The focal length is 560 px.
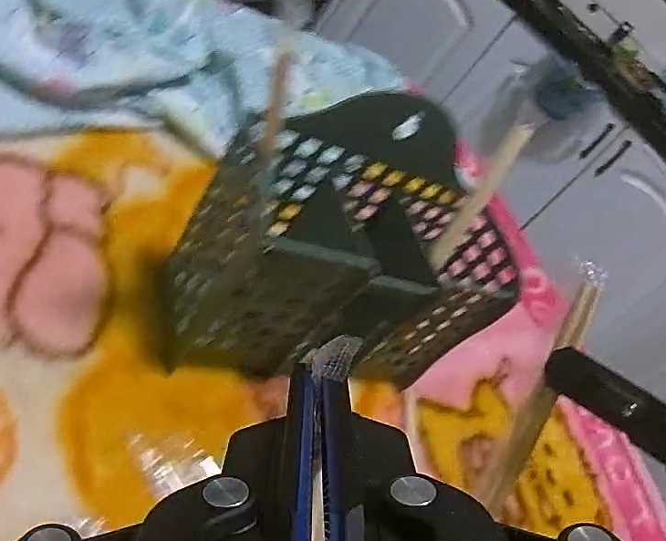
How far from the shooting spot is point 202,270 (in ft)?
0.880

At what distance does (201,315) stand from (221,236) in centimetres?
3.8

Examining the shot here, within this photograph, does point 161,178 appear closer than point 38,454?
No

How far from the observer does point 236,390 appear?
301 millimetres

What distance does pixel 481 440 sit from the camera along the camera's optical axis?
0.395 metres

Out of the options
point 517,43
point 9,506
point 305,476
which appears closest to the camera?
point 305,476

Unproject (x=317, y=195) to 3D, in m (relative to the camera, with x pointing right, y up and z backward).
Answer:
(-0.008, 0.040, -0.303)

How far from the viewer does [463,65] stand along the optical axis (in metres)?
1.403

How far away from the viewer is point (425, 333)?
13.06 inches

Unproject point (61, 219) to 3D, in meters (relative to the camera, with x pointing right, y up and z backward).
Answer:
(-0.156, 0.029, -0.297)

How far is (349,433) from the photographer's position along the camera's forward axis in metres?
0.095

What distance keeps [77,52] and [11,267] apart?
182 millimetres

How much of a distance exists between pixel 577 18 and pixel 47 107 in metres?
1.855

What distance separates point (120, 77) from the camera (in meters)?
0.355

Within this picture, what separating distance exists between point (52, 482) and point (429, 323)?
21.7 cm

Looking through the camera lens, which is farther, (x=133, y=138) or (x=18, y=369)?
(x=133, y=138)

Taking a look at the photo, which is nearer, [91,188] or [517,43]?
[91,188]

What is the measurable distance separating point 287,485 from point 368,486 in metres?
0.012

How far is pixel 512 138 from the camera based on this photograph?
33.5 cm

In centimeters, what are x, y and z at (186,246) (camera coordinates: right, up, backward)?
(-7.8, 1.3, -29.4)

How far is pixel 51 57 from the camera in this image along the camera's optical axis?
13.42 inches

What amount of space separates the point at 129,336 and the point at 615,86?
4.523 feet

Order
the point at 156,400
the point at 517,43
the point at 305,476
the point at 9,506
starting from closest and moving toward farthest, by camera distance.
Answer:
the point at 305,476 → the point at 9,506 → the point at 156,400 → the point at 517,43
